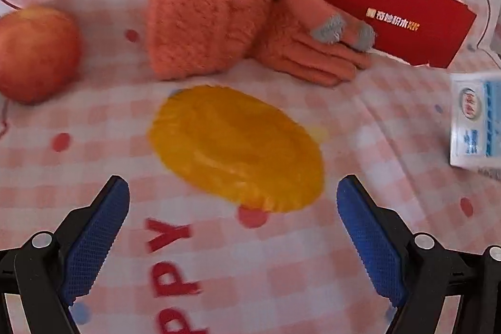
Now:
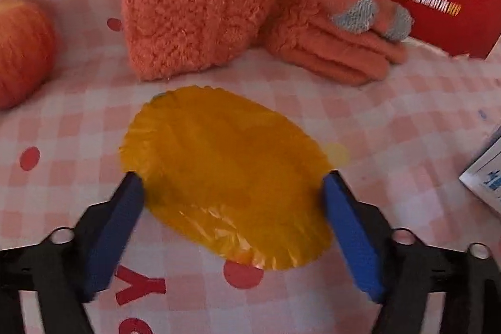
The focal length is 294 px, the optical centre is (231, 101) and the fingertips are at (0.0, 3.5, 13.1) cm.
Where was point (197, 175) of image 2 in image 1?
[215, 145]
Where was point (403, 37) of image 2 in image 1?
[368, 48]
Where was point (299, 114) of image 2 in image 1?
[287, 107]
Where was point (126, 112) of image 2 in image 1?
[149, 104]
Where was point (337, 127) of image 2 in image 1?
[317, 115]
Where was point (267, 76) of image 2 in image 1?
[260, 79]
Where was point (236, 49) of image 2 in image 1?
[234, 58]
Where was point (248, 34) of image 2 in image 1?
[244, 45]
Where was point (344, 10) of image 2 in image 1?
[319, 27]
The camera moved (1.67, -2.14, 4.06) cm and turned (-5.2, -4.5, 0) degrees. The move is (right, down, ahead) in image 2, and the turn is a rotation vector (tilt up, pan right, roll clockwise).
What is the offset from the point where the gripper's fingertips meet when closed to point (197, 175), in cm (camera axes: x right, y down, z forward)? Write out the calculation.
In image 1: (215, 145)
Lens distortion: small
Without the rotation = (215, 145) rotated by (5.2, 4.5, 0) degrees = (238, 118)
Shift in y = 118 - 175 = -57 px
Pixels from centre = 118 - 101 = 17 px
Depth = (focal length * move down - pixels from centre * move ahead) / shift = (294 * (-2.14) - 17 * 4.06) / (-57) = (-629.16 - 69.02) / (-57) = -698.18 / (-57) = 12.2 cm
Right of the camera = (x - centre x) * depth / focal length = (197 - 231) * 12.2 / 294 = -1.4 cm
Down from the camera = (y - centre y) * depth / focal length = (175 - 101) * 12.2 / 294 = 3.1 cm
Offset = (right, down, depth) - fingertips = (-1.4, 3.1, 12.2) - (0.0, 3.5, 13.1) = (-1.4, -0.4, -0.9) cm
Between the fingers? yes
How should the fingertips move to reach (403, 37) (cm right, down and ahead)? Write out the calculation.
In image 1: (368, 48)
Lens distortion: too large to triangulate
Depth ≈ 16.6 cm
Right of the camera ≈ 11.3 cm
Down from the camera ≈ -4.2 cm
Offset = (right, down, depth) - fingertips = (11.3, -4.2, 16.6) - (0.0, 3.5, 13.1) = (11.3, -7.7, 3.5) cm
Between the fingers? no
